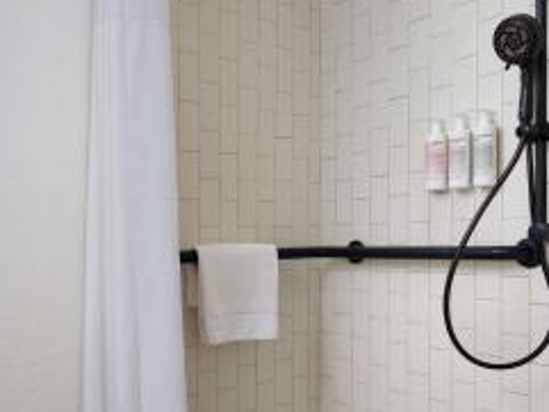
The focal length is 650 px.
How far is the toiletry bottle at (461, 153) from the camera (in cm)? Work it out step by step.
Edges: (459, 116), (459, 191)
Physical size ≈ 22.2 cm
Size in the image = 191 − 116 = 75 px
Distance = focal length × physical size ÷ size in the image = 650 × 22.2 ÷ 75 = 192.4 cm
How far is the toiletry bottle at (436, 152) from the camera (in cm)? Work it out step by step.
Edges: (436, 121), (436, 192)
Physical size ≈ 21.8 cm
Size in the image = 192 − 121 = 71 px
Distance = focal length × physical size ÷ size in the image = 650 × 21.8 ÷ 71 = 199.6 cm
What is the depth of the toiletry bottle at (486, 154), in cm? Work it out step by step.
Edges: (484, 110), (485, 188)
Physical size ≈ 22.3 cm
Size in the image = √((485 − 484)² + (188 − 110)²) = 78 px
Distance = focal length × physical size ÷ size in the image = 650 × 22.3 ÷ 78 = 185.8 cm
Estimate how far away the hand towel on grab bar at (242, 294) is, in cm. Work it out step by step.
Edges: (237, 243), (237, 342)
Physical size ≈ 31.9 cm
Size in the image = 342 − 243 = 99 px
Distance = focal length × physical size ÷ size in the image = 650 × 31.9 ÷ 99 = 209.4 cm
